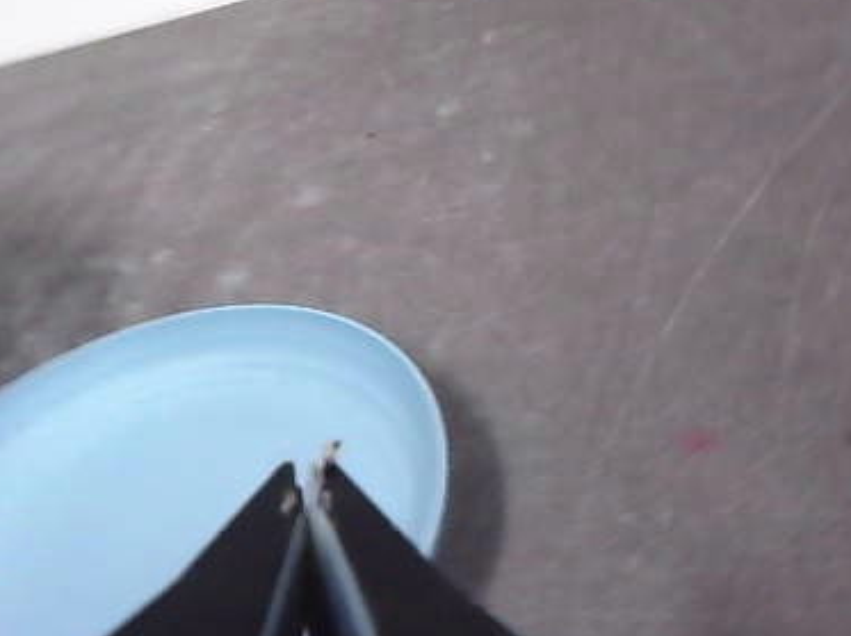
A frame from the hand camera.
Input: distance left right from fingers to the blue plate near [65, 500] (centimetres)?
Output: 8.2 left
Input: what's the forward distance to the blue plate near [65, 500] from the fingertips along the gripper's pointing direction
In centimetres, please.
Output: 18.4
